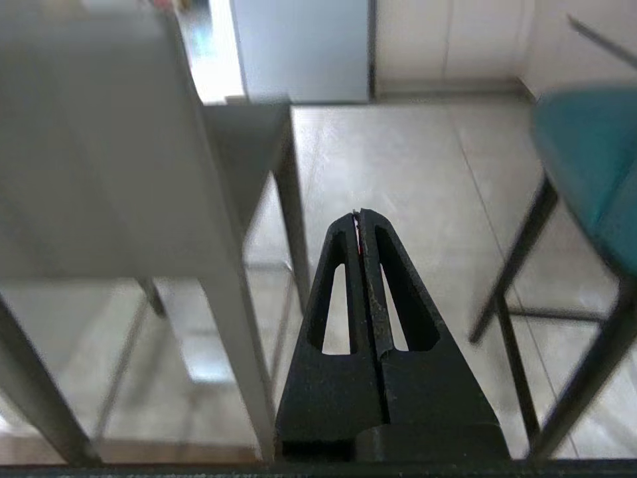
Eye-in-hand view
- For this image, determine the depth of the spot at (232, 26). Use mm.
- 1934 mm or so.
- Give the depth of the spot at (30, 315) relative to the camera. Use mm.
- Roughly 895 mm from the viewpoint.
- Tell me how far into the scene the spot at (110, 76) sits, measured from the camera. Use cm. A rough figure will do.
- That's 30 cm.
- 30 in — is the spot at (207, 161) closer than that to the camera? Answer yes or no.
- yes
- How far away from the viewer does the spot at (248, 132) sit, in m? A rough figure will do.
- That's 0.61 m.
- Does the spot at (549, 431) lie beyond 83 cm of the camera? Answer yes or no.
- no
